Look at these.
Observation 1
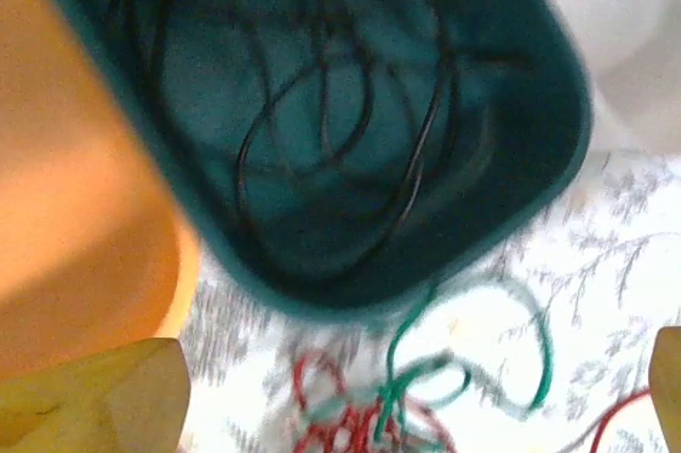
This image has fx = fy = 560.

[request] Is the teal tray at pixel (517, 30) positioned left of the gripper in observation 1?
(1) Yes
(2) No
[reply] 2
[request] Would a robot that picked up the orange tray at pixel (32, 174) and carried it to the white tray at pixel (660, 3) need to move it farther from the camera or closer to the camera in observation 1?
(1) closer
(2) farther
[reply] 2
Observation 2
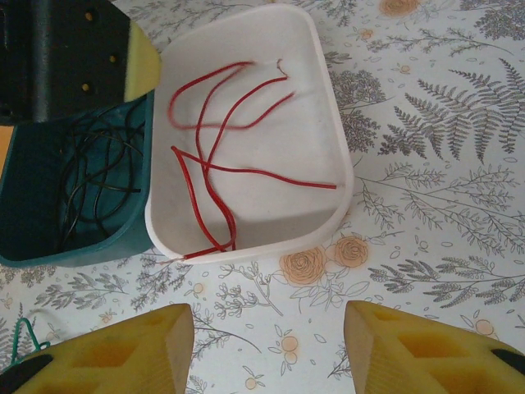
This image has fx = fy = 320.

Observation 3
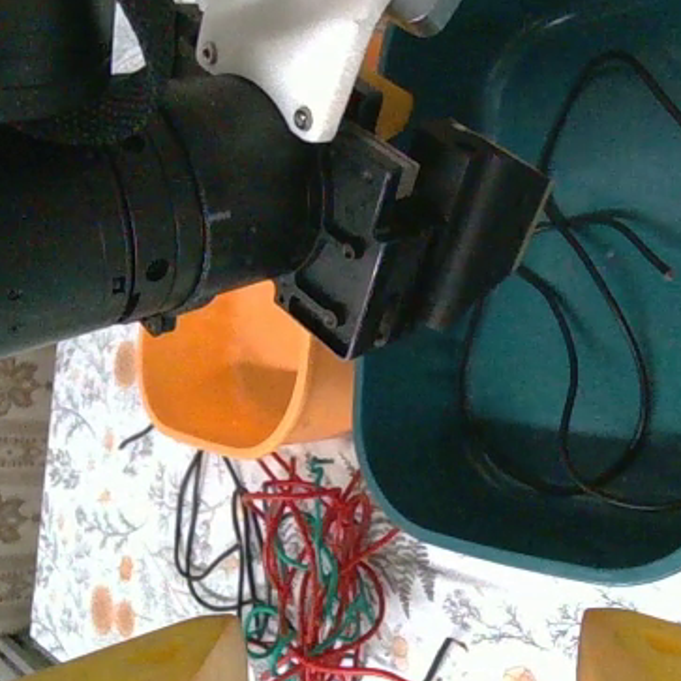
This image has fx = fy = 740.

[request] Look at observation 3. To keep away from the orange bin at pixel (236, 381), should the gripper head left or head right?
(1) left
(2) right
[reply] 2
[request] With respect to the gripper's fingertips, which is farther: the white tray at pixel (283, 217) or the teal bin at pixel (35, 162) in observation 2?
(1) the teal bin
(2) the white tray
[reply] 1
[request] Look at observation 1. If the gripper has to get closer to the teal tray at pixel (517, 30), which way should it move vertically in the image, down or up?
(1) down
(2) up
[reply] 2
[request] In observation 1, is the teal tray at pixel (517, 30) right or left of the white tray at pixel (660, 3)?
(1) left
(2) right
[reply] 1
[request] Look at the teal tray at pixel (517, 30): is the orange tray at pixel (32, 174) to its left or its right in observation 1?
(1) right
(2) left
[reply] 2
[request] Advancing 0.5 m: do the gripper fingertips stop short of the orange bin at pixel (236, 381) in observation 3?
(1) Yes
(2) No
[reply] 2
